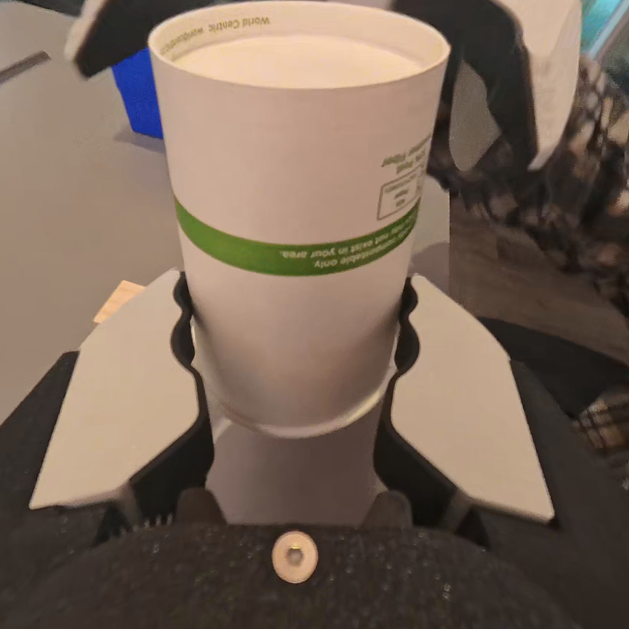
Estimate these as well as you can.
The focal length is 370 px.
(1) please estimate depth for the point at x=219, y=425
[cm] Leave out the unit.
Solution: 25.6
(2) Guess how far the point at x=481, y=225 is from the lens. [cm] Leave out the unit.
Solution: 172.9
(3) Give me the range from the camera to the point at x=456, y=377. [cm] Leave out the unit.
Solution: 8.5
